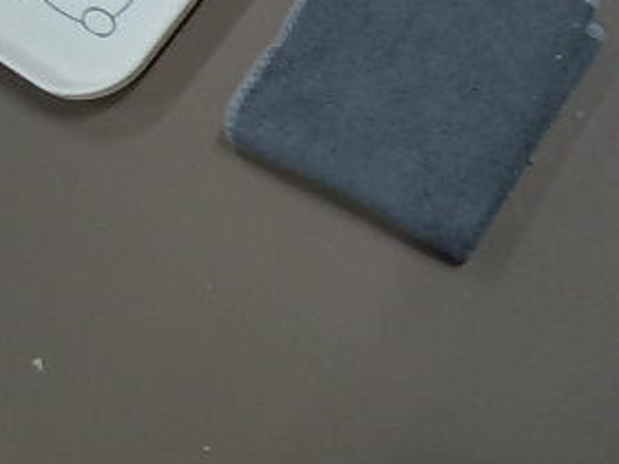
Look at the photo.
(1) Need depth of the spot at pixel (x=67, y=56) from the camera. No need to be exact.
Solution: 48 centimeters
(2) Need depth of the spot at pixel (x=9, y=135) from the camera. No need to be exact.
Solution: 48 centimeters
(3) Need depth of the spot at pixel (x=5, y=286) from the camera. No need to be exact.
Solution: 45 centimeters
(4) Need depth of the spot at pixel (x=609, y=40) from the camera. No need to be exact.
Solution: 43 centimeters
(5) Need depth of the spot at pixel (x=600, y=107) from the camera. No need to be exact.
Solution: 42 centimeters
